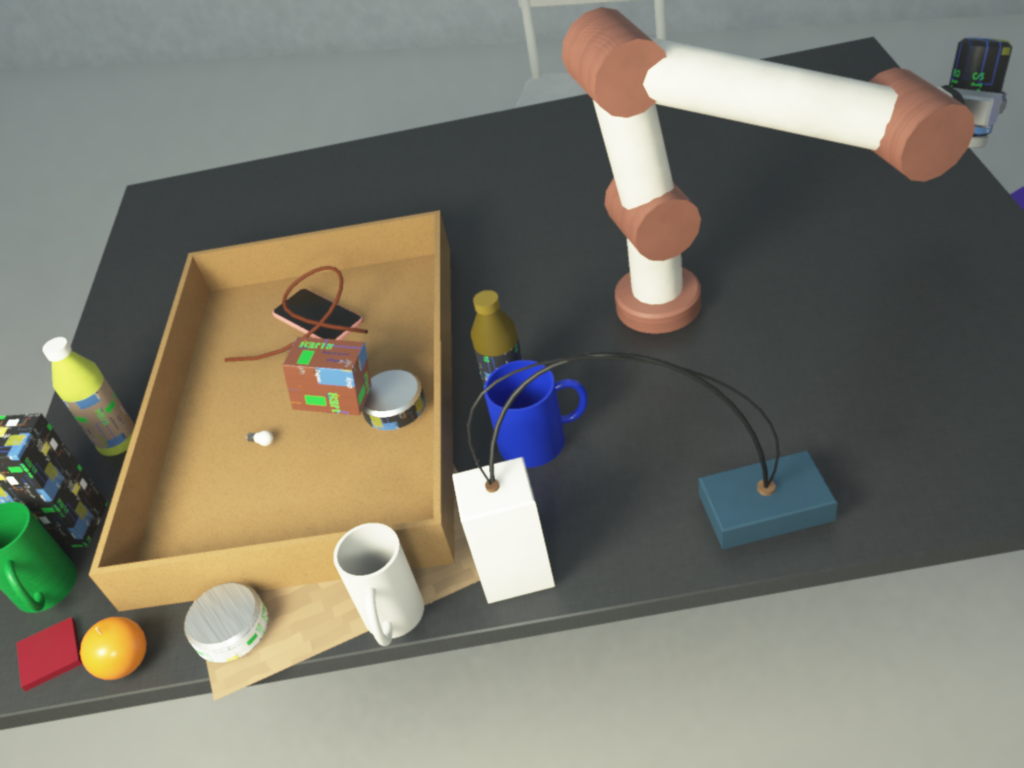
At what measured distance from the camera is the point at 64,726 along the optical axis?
6.932 ft

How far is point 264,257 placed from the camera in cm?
150.5

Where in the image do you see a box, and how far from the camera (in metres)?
[327, 375], 1.190 metres

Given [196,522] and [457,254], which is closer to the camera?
[196,522]

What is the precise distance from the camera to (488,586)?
40.40 inches

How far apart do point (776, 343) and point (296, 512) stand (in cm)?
65.1

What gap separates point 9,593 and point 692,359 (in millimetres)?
878

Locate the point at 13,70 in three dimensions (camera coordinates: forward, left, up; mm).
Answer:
(4806, 2490, 1566)

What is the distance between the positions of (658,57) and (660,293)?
34.0 cm

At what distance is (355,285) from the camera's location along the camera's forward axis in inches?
58.78

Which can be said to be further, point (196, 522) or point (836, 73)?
point (836, 73)

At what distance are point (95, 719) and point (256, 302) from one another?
1176 mm

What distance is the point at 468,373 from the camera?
1315 millimetres

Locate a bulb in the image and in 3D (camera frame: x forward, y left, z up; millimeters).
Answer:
[261, 437], at (1261, 328, -70)

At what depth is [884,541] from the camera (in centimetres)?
102.5

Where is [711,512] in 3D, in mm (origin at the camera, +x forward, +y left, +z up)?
(1057, -219, -141)

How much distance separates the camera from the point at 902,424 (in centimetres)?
113.2

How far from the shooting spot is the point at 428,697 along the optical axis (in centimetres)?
202.0

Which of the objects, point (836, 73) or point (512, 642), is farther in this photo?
point (512, 642)
